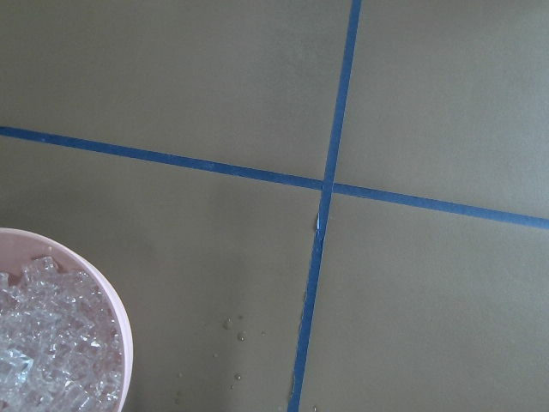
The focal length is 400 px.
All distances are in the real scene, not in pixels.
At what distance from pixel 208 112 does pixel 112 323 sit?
220 millimetres

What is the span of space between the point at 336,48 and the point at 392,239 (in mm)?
210

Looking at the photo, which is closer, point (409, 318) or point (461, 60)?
point (409, 318)

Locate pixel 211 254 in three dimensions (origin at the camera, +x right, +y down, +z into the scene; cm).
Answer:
(-6.3, 4.9, 38.7)

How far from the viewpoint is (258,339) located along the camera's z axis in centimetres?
37.7

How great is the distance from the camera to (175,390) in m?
0.368

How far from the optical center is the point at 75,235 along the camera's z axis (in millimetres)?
386

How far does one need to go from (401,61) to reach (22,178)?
0.407m

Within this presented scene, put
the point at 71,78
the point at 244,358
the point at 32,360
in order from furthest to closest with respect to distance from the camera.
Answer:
the point at 71,78
the point at 244,358
the point at 32,360

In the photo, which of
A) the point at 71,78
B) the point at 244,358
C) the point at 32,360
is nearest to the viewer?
the point at 32,360

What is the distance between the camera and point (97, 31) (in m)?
0.419

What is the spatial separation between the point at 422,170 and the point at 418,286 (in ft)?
0.383

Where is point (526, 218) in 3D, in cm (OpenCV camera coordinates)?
(25.4, 1.4, 40.2)

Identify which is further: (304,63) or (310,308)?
(304,63)

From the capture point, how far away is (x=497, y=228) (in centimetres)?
39.9

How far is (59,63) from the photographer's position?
41.3 cm

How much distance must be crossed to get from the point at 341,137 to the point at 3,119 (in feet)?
1.132

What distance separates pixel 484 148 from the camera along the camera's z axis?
0.411 m

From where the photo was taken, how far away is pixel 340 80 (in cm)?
41.8

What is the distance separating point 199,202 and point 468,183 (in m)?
0.274

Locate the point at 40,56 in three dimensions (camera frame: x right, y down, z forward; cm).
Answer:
(-24.6, -15.5, 41.3)

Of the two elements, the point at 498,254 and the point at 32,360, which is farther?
the point at 498,254

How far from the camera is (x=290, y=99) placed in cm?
41.3
